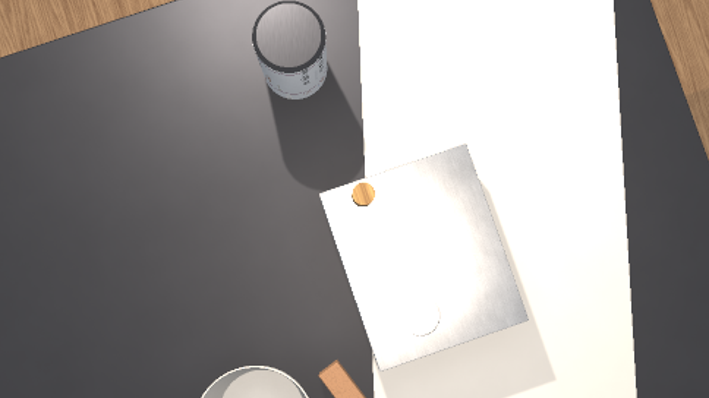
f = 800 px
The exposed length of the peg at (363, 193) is 2.7cm.
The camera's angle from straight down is 5°.
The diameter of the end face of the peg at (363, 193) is 2.2cm.
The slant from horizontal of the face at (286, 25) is 0°.
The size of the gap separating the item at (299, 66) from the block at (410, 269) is 10.3cm.
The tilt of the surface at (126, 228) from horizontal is 0°.
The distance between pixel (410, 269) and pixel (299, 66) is 21.9cm.
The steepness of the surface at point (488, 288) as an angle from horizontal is 0°.
